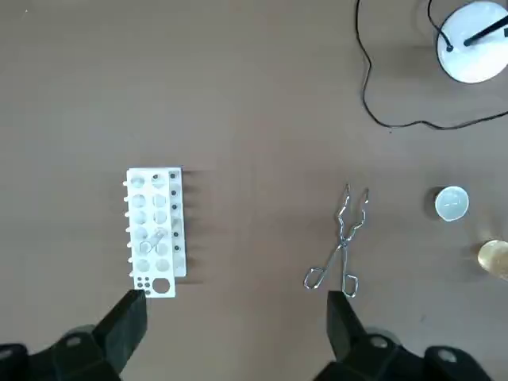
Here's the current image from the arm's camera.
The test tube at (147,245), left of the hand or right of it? left
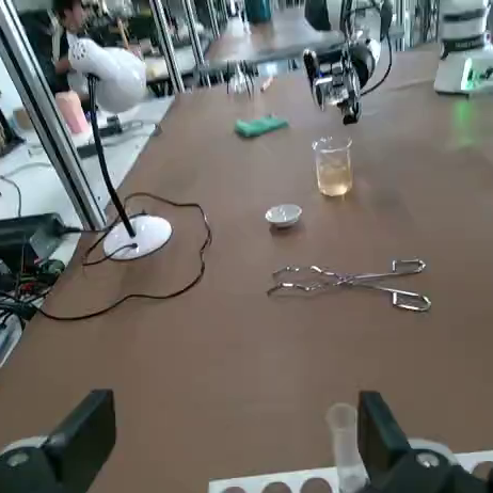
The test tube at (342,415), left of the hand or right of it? right
